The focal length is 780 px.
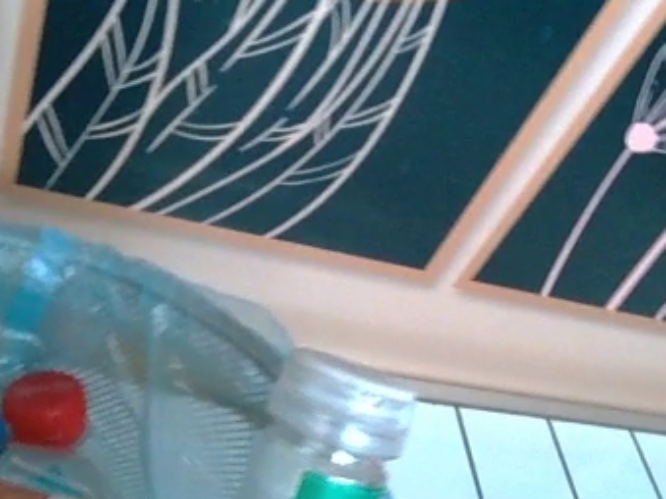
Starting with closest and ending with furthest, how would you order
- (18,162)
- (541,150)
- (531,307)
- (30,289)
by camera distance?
(30,289)
(18,162)
(541,150)
(531,307)

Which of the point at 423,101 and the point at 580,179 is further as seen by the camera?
the point at 580,179

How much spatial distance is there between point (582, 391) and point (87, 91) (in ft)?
1.771

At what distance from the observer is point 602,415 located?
75.3 cm

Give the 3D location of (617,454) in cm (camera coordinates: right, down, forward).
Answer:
(26.8, 19.3, 72.3)

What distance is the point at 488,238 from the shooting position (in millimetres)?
601

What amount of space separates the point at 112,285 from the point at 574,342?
544mm

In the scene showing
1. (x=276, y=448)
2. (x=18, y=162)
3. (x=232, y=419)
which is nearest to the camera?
(x=276, y=448)

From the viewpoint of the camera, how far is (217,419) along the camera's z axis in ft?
0.940

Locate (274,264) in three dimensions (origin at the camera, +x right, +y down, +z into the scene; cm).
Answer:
(-4.5, 1.2, 59.2)

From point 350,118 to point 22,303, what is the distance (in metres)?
0.291

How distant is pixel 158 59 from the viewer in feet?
1.508

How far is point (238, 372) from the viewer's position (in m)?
0.274

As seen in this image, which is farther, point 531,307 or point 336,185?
point 531,307

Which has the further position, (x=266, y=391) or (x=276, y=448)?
(x=266, y=391)

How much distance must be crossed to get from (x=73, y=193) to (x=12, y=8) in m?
0.134

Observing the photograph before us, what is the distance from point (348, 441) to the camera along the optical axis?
213mm

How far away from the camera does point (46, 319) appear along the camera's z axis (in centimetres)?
26.6

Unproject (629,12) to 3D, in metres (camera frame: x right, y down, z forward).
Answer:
(0.181, -0.144, 0.475)

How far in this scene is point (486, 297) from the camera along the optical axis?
65.1 cm

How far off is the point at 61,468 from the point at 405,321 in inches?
16.32

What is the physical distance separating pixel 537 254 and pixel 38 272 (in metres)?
0.449

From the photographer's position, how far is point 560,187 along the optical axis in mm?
571
